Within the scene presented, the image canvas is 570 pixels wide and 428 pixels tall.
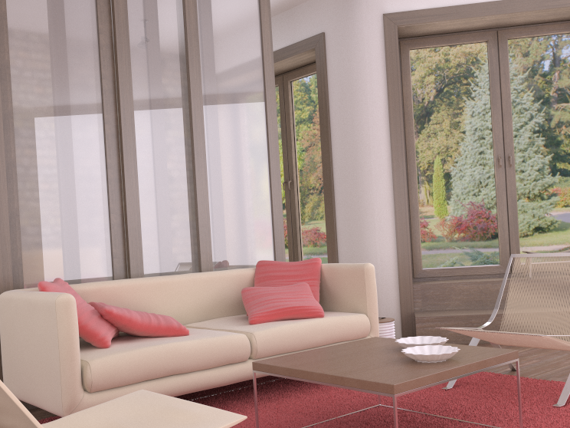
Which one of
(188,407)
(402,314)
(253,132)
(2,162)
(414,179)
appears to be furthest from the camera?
(414,179)

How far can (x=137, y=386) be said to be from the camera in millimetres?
3344

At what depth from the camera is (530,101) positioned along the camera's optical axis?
6255 mm

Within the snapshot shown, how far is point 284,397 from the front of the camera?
13.0 ft

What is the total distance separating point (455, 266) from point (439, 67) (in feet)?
6.09

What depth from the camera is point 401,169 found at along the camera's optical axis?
19.8 feet

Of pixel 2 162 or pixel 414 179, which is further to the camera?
pixel 414 179

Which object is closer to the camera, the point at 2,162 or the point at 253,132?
the point at 2,162

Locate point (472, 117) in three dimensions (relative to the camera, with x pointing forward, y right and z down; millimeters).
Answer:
(6330, 1727, -884)

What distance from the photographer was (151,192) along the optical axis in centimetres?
471

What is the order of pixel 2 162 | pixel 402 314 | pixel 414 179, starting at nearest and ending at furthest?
pixel 2 162 → pixel 402 314 → pixel 414 179

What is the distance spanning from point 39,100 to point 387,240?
125 inches

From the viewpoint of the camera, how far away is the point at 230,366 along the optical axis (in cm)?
372

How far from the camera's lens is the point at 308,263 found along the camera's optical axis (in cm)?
479

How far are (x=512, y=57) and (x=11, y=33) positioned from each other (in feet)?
14.1

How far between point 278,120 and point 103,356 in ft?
15.5

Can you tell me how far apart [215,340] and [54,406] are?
2.92ft

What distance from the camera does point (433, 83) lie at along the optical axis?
6.39 m

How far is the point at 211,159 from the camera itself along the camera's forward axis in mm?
5002

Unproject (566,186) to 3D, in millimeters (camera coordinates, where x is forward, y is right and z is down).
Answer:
(6184, 2544, -244)

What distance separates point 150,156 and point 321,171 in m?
2.69

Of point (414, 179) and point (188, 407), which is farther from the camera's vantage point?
point (414, 179)

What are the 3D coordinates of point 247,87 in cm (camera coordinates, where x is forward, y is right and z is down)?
(526, -29, -97)
